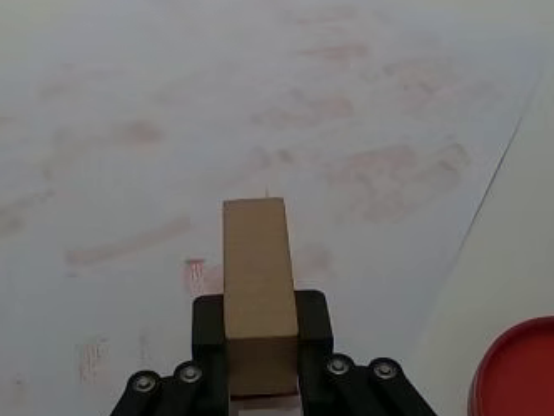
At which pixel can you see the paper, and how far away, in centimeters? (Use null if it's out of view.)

(x=129, y=177), 25 cm

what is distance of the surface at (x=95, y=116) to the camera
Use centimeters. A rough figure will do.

about 27 cm

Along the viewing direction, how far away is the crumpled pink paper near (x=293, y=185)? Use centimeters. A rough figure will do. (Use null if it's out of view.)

null

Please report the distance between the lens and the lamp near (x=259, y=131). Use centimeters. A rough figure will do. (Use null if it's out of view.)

null

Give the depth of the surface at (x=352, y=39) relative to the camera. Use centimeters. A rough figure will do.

about 31 cm

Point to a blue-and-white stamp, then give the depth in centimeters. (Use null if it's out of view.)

null

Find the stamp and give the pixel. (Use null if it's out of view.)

(x=257, y=274)

